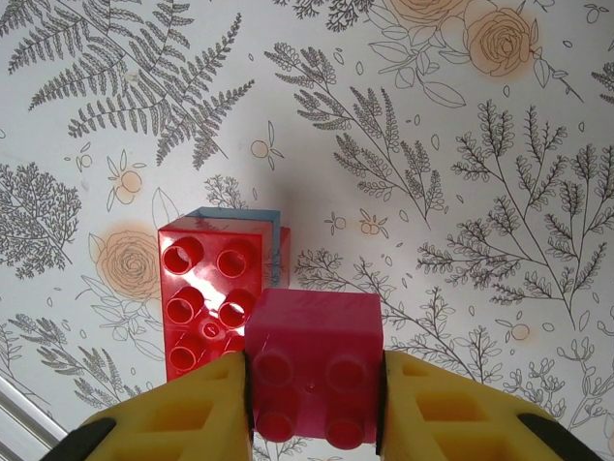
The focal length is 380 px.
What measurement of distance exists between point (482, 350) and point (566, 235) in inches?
2.76

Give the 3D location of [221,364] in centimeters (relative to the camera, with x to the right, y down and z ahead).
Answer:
(-1.9, 3.0, 8.3)

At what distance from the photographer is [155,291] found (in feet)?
0.661

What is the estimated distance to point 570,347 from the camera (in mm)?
192

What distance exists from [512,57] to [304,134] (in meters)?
0.097

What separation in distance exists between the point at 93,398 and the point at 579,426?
0.900 feet

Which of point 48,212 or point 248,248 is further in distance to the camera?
point 48,212

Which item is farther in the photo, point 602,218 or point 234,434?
point 602,218

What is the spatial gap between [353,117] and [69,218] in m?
0.153

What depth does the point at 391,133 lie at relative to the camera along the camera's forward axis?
173 mm

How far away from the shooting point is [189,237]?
0.114 meters

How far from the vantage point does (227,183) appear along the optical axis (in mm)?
185

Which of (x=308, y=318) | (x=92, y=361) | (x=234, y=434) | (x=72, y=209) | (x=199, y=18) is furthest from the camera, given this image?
(x=92, y=361)

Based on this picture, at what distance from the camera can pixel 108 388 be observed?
21.8cm

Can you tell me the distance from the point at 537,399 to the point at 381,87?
182mm

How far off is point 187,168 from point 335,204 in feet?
0.244

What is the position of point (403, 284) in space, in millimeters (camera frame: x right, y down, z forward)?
(49, 27, 190)

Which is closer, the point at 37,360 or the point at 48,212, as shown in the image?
the point at 48,212

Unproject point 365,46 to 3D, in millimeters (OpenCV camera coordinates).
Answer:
(26, -81, 166)

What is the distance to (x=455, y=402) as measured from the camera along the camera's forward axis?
71mm

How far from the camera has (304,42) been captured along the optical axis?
167 millimetres

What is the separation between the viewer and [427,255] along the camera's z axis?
186 mm

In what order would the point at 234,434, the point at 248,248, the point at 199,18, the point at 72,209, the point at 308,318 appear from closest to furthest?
the point at 234,434
the point at 308,318
the point at 248,248
the point at 199,18
the point at 72,209
